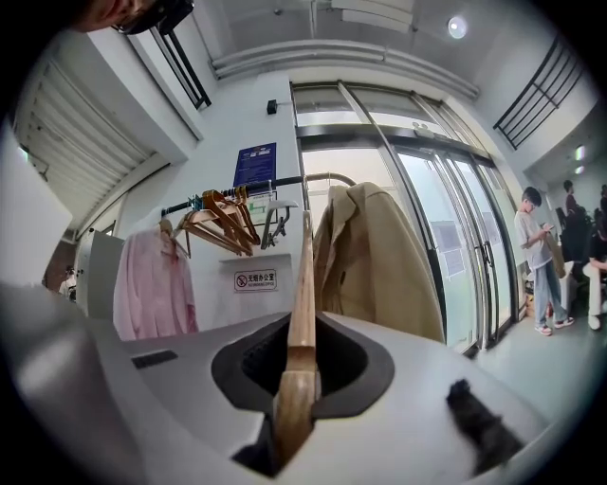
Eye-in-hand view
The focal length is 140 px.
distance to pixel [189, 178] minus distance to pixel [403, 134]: -24 cm.
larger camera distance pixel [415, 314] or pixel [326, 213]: Pixel [326, 213].
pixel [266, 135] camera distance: 102 cm.
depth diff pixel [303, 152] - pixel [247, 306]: 75 cm.
